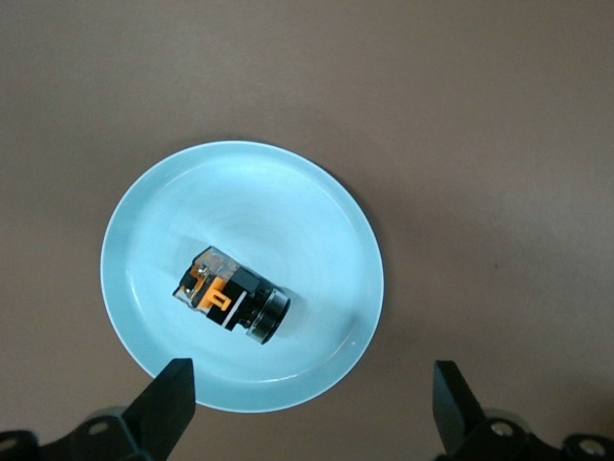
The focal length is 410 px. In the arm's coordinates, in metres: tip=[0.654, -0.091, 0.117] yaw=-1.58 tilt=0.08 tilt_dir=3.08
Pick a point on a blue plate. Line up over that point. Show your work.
Blue plate: at (136, 239)
Going straight down, the gripper lands at: (324, 290)
Error right in the picture ≈ -0.125 m
Error up in the picture ≈ 0.038 m
Picture right, in the arm's axes = (cos(yaw), sin(yaw)) = (cos(-1.58), sin(-1.58)) = (-0.009, -1.000)
Picture up, in the arm's axes = (-sin(yaw), cos(yaw)) = (1.000, -0.009)
Move = error right × picture right + error up × picture up = -0.125 × (-0.009, -1.000) + 0.038 × (1.000, -0.009) = (0.039, 0.125) m
Target = tip + move = (0.654, -0.091) + (0.039, 0.125) = (0.693, 0.034) m
Distance to move = √(0.039² + 0.125²) = 0.131 m
Lined up before moving (within 0.02 m)? 0.131 ≥ 0.02, so no
